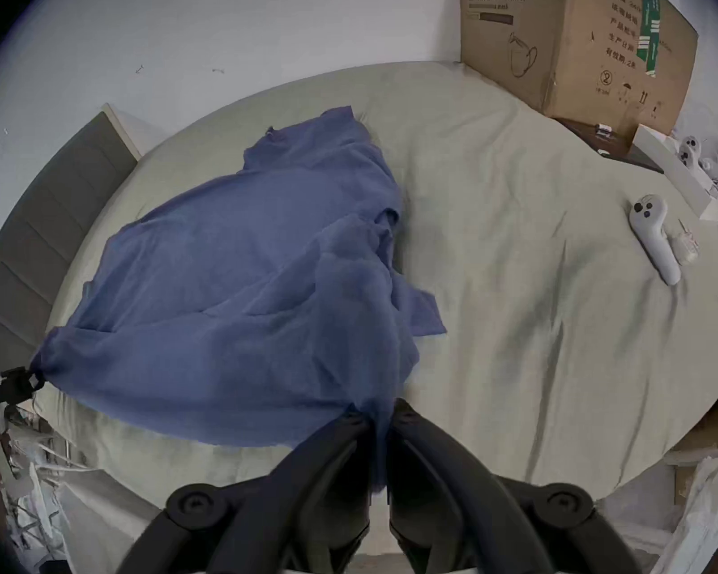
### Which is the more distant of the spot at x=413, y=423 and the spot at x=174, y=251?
Out of the spot at x=413, y=423 and the spot at x=174, y=251, the one further from the camera is the spot at x=174, y=251.

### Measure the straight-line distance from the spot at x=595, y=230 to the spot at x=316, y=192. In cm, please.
Measured in 3D, the distance from the spot at x=595, y=230 to the spot at x=316, y=192 is 32.5 cm.

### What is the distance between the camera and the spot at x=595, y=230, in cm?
Seen from the camera, the spot at x=595, y=230 lies at a depth of 20.0 cm.

